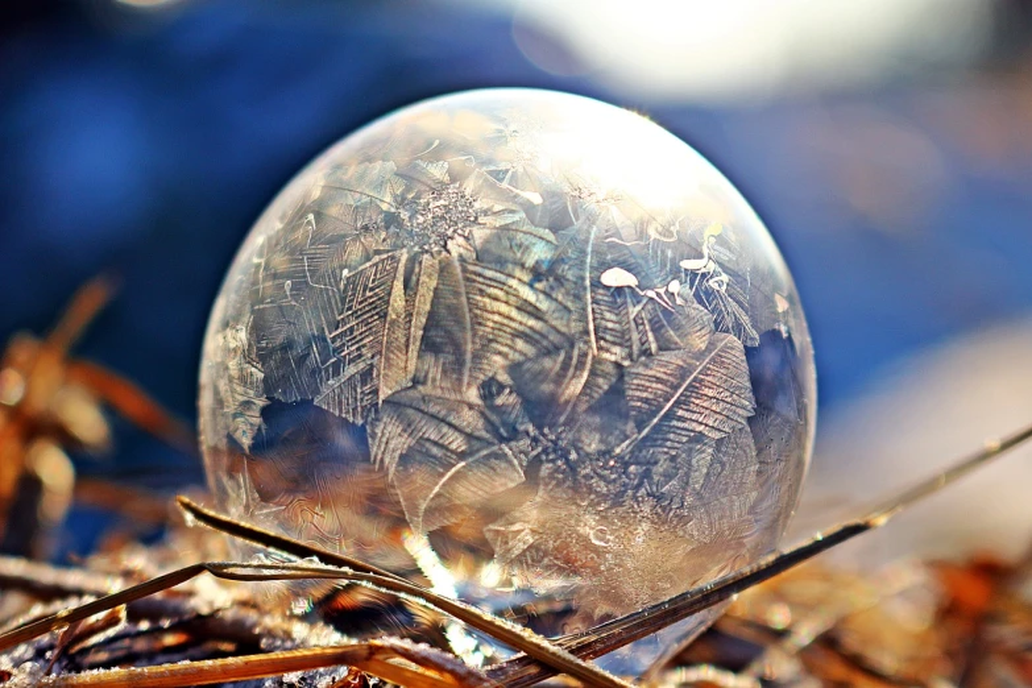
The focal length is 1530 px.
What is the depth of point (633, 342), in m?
0.147
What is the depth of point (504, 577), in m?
0.148
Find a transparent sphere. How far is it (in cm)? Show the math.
Location: (512, 359)
Opposite edges: (211, 316), (812, 401)
Size in pixels = √((812 - 211)² + (401 - 316)²) = 607 px
Actual size ≈ 5.9 cm
Depth = focal length × actual size / size in pixels = 1530 × 5.9 / 607 = 14.9 cm
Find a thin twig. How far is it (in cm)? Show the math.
Location: (415, 592)
Opposite edges: (178, 497), (625, 683)
Size in pixels = √((625 - 178)² + (683 - 497)²) = 484 px
Actual size ≈ 4.4 cm
Depth = focal length × actual size / size in pixels = 1530 × 4.4 / 484 = 13.9 cm
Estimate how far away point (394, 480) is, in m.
0.147
